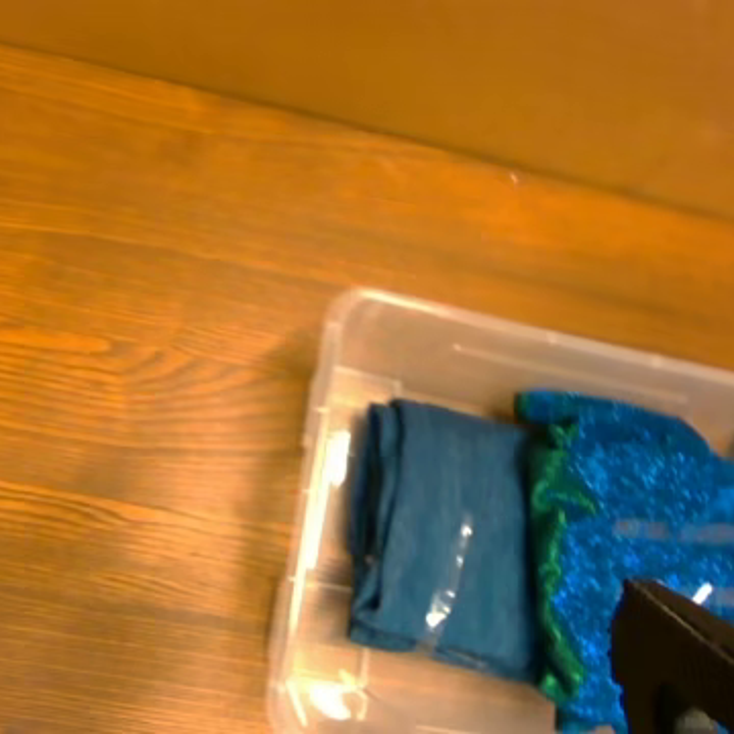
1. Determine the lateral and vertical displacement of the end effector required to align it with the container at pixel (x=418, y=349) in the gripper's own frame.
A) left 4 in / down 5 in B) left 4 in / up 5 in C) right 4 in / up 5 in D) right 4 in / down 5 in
D
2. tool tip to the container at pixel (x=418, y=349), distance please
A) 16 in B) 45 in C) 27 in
A
